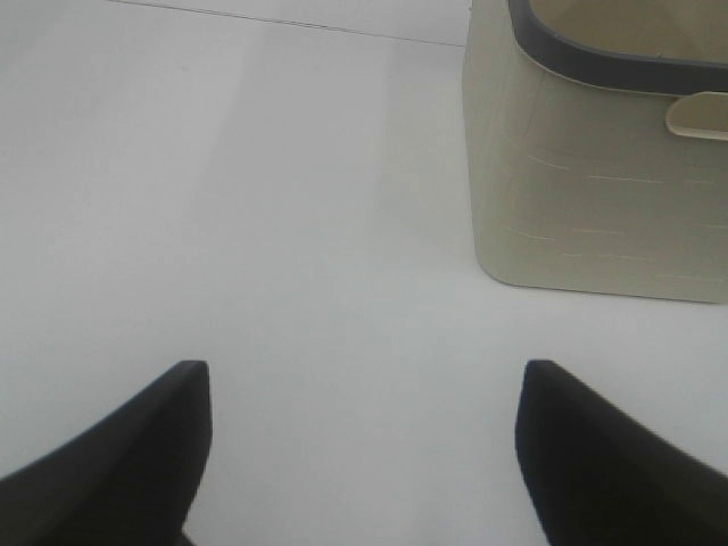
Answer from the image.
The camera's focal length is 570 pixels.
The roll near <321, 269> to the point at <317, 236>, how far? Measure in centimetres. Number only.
no roll in this image
